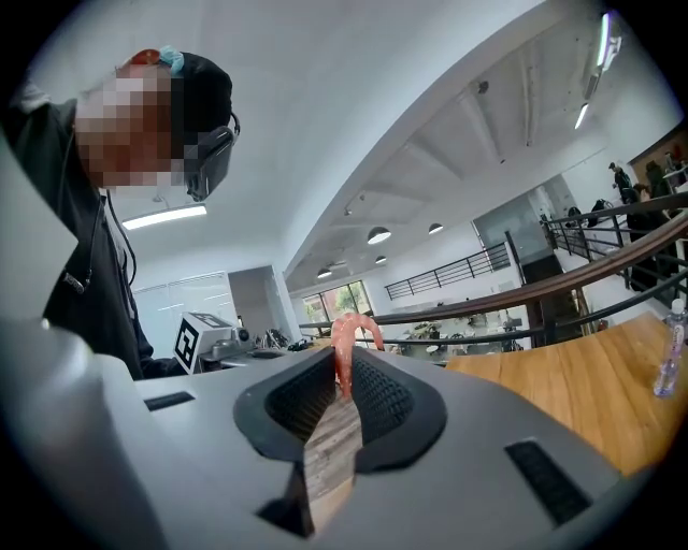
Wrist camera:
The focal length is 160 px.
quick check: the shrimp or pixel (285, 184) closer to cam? The shrimp
